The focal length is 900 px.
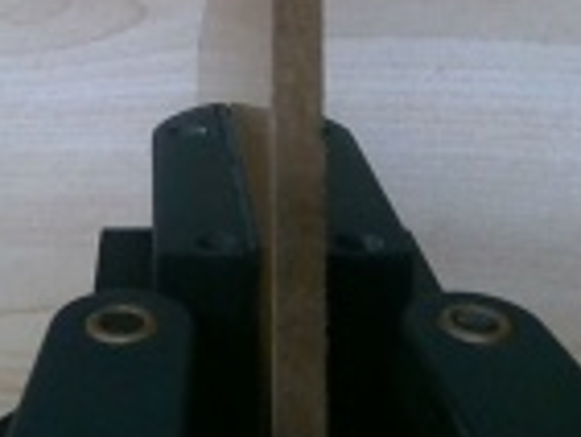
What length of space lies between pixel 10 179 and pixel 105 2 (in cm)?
5.0

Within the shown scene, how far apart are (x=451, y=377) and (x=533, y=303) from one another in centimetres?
13.6

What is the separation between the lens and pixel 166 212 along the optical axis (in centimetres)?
8.6

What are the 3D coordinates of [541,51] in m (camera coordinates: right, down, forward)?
(0.055, -0.038, 0.206)

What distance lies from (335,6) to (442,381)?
154 mm

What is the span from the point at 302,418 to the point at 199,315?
0.014 meters

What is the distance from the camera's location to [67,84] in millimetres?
216

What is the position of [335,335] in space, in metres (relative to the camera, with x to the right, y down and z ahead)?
(0.004, 0.010, 0.081)

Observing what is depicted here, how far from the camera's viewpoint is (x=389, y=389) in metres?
0.082

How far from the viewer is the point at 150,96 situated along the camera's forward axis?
21.4 cm

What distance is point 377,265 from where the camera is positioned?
8.0cm

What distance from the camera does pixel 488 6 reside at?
20.8 centimetres

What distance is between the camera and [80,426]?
62 millimetres

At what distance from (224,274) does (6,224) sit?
0.149 metres

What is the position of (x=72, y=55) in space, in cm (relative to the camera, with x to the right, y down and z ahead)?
(-5.5, -4.1, 21.7)

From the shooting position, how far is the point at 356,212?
8.7 centimetres

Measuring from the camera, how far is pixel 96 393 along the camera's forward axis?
0.066 metres
